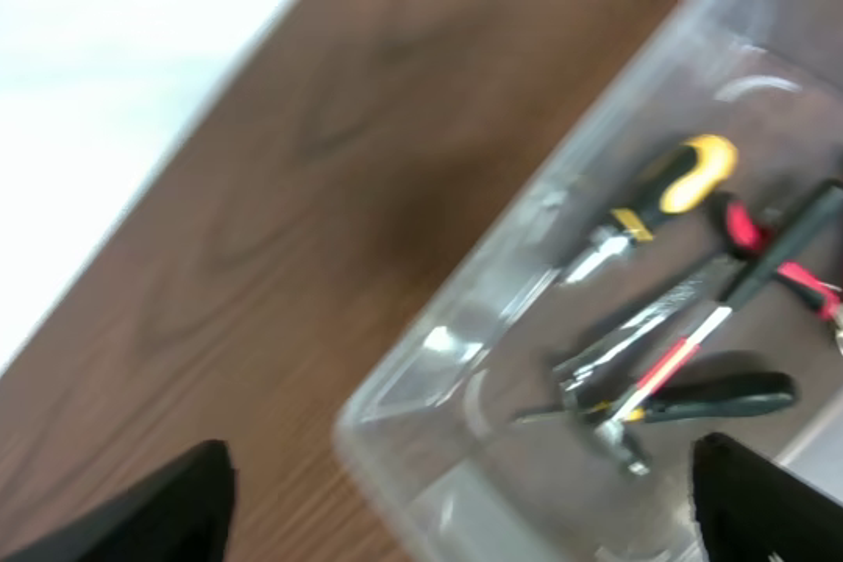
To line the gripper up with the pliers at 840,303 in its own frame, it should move 7.5 inches right and 2.2 inches down.
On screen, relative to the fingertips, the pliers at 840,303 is higher.
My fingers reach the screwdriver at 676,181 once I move 4.2 inches right, 0.0 inches up and 7.8 inches forward.
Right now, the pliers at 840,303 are 10.1 inches from the gripper tips.
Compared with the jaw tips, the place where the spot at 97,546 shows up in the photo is lower.
